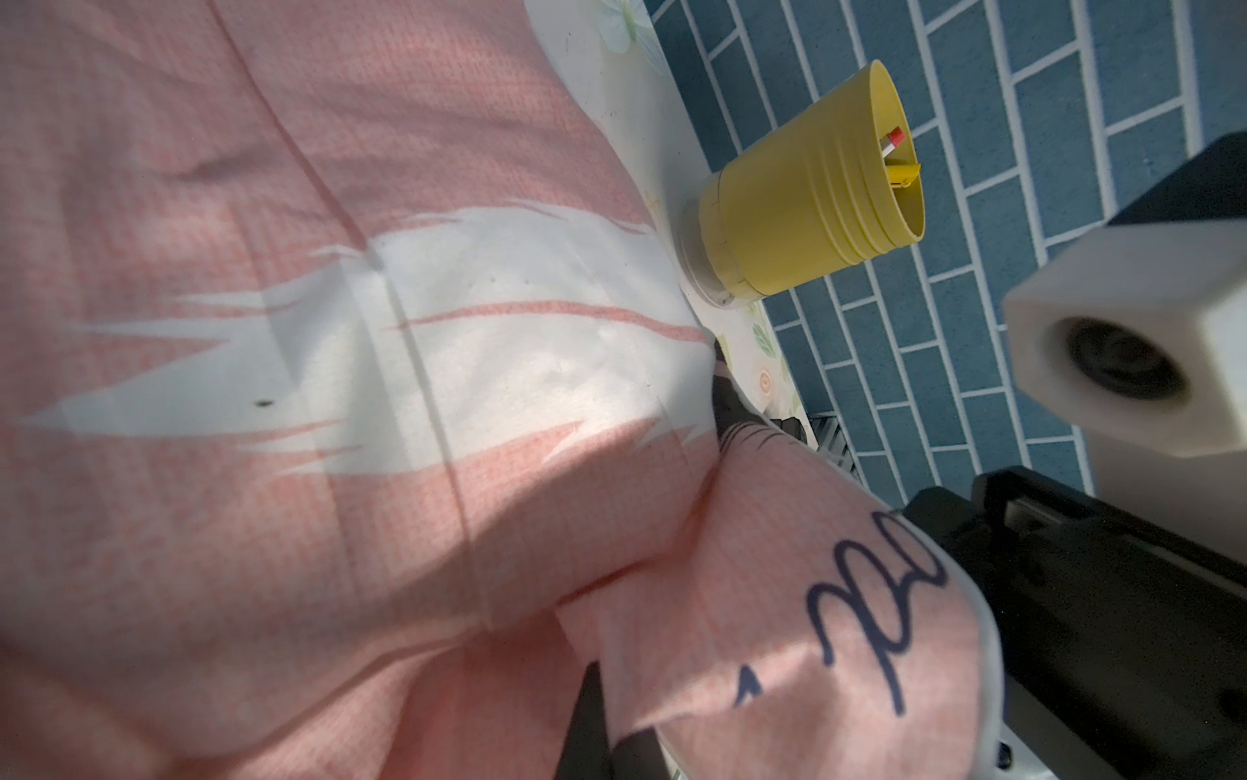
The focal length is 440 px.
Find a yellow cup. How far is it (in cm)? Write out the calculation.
Location: (796, 223)
Endpoints: (772, 132), (824, 276)
Span in pixels = √((824 - 772)² + (276 - 132)²) = 153 px
Physical span ≈ 11.1 cm
Depth = focal length × physical span / span in pixels = 440 × 11.1 / 153 = 31.9 cm
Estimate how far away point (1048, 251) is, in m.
0.371
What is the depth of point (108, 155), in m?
0.071
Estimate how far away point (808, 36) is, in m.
0.393
